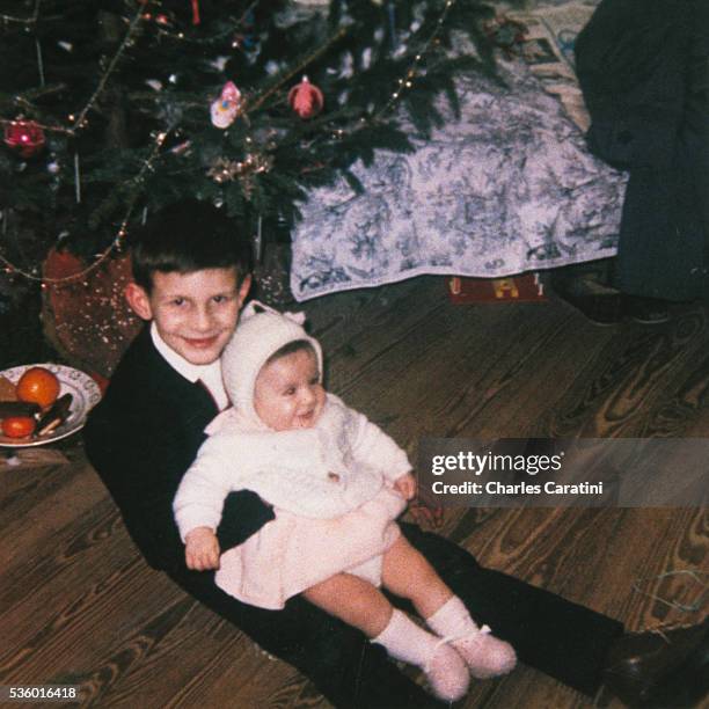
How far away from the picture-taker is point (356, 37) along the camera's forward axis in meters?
1.48

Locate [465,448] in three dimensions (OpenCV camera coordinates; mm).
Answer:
(213, 182, 1575)

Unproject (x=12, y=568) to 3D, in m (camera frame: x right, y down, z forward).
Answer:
(-0.58, 0.36, 1.39)

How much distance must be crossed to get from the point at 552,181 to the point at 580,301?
0.32m

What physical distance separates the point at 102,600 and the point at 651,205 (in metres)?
1.37

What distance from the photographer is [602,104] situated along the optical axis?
1830mm

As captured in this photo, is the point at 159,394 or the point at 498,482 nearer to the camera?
the point at 159,394

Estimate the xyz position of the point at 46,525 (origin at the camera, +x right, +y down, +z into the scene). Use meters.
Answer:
(-0.55, 0.31, 1.47)

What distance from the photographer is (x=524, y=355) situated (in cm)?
182

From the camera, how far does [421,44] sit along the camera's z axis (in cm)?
141

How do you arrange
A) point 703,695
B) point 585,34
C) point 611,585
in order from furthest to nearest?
point 585,34, point 611,585, point 703,695

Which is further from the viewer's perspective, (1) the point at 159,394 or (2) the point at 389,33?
(2) the point at 389,33

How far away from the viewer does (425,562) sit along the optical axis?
1247 mm

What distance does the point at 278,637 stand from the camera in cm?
119

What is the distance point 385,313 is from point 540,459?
59cm

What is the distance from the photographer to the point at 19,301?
5.61 feet

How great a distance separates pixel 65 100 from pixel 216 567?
90cm

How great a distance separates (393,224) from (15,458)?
0.93 meters

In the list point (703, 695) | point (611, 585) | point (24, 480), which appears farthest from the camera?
point (24, 480)

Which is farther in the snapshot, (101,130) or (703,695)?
(101,130)

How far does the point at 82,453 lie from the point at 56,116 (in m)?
0.65

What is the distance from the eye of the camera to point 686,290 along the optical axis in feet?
6.12

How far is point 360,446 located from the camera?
50.3 inches
